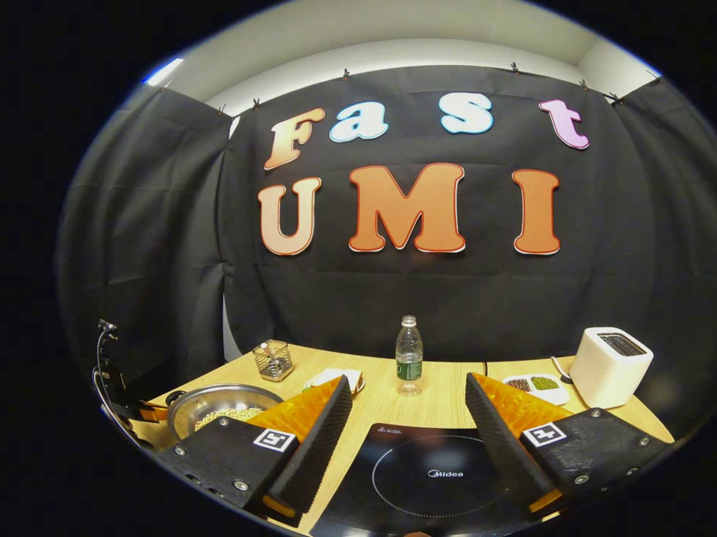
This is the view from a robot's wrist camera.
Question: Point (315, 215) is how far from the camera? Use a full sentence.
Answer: The distance from the camera to point (315, 215) is 82.7 centimeters.

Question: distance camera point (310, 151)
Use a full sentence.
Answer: Measured from the camera, point (310, 151) is 82.3 centimeters away.

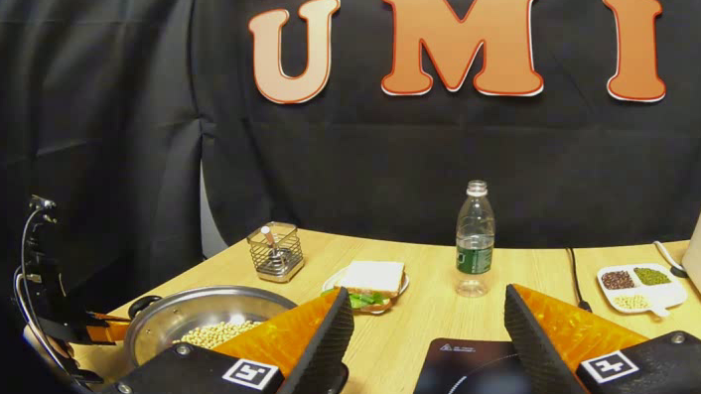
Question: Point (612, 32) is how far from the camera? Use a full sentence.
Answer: The distance from the camera to point (612, 32) is 41.7 centimeters.

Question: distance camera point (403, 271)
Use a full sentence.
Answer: Measured from the camera, point (403, 271) is 57.4 centimeters away.

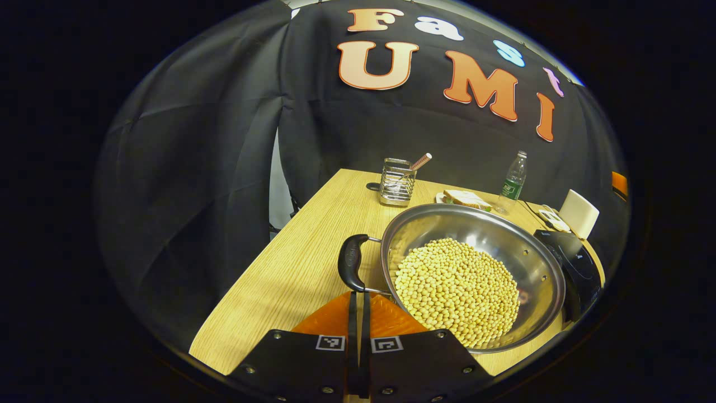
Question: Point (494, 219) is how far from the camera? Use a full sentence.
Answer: The distance from the camera to point (494, 219) is 25.9 centimeters.

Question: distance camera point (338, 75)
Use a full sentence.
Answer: Measured from the camera, point (338, 75) is 54.6 centimeters away.

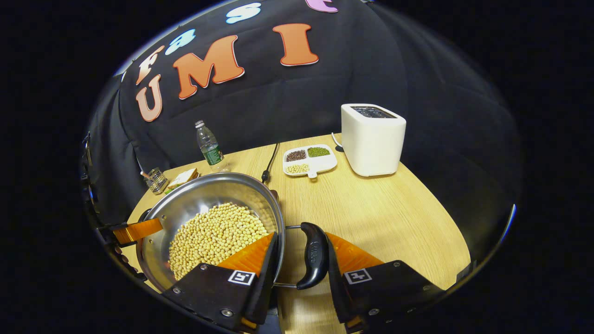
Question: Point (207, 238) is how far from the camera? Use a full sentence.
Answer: The distance from the camera to point (207, 238) is 18.6 centimeters.

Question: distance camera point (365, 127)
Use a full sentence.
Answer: Measured from the camera, point (365, 127) is 26.3 centimeters away.

